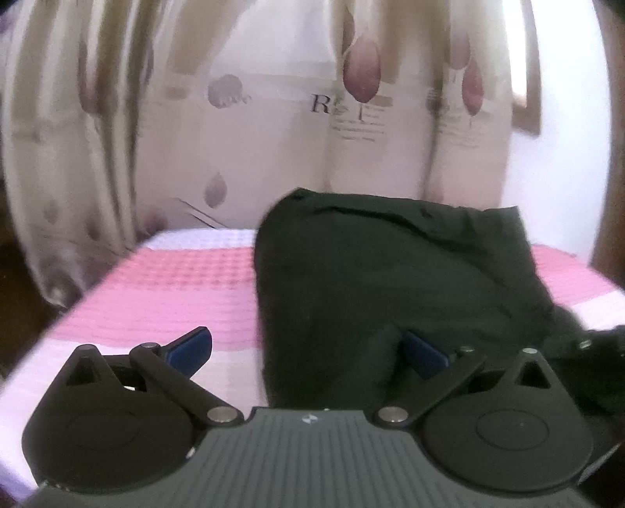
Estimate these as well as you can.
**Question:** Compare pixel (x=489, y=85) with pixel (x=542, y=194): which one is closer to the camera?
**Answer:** pixel (x=489, y=85)

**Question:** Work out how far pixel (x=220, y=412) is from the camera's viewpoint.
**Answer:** about 0.061 m

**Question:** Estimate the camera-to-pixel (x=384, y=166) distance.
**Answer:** about 0.609 m

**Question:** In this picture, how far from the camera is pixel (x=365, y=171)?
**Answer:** about 0.609 m

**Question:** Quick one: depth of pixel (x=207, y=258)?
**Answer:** about 0.509 m

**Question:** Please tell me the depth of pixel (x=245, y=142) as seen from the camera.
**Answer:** about 0.588 m

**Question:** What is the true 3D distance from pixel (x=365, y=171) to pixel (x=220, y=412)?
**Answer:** about 0.618 m

